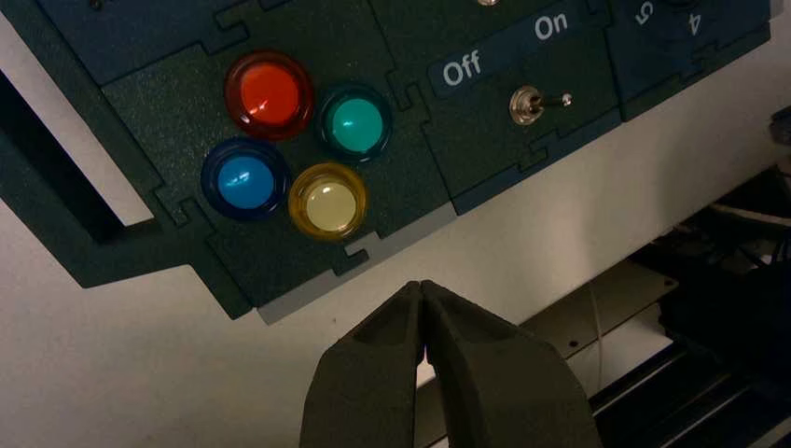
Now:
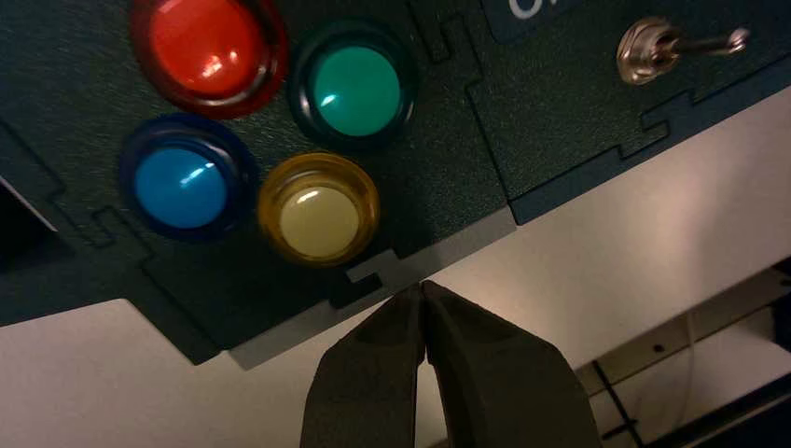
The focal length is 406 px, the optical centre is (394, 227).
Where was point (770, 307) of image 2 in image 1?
[658, 302]
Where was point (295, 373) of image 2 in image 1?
[241, 335]
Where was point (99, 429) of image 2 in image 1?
[39, 394]
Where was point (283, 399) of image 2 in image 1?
[228, 362]
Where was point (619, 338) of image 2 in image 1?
[528, 310]
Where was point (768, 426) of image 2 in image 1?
[652, 388]
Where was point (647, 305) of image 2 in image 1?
[548, 279]
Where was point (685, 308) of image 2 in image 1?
[578, 284]
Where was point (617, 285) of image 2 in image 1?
[521, 259]
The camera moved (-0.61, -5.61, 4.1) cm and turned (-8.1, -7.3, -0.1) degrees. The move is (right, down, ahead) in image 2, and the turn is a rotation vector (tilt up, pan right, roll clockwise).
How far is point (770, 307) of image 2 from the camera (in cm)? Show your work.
In image 1: (658, 302)
Lens distortion: small
Without the rotation = (658, 302) rotated by (8.1, 7.3, 0.1) degrees = (733, 249)
Shift in y = 249 − 307 = -58 px
Pixels from centre = 249 − 227 = 22 px
Depth = (focal length × move down − pixels from centre × move ahead) ÷ shift = (406 × (-5.61) − 22 × 4.1) ÷ (-58) = (-2277.66 − 90.2) ÷ (-58) = -2367.86 ÷ (-58) = 40.8 cm
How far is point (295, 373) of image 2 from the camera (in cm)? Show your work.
In image 1: (241, 335)
Lens distortion: small
Without the rotation = (241, 335) rotated by (8.1, 7.3, 0.1) degrees = (301, 272)
Shift in y = 272 − 373 = -101 px
Pixels from centre = 272 − 227 = 45 px
Depth = (focal length × move down − pixels from centre × move ahead) ÷ shift = (406 × (-5.61) − 45 × 4.1) ÷ (-101) = (-2277.66 − 184.5) ÷ (-101) = -2462.16 ÷ (-101) = 24.4 cm
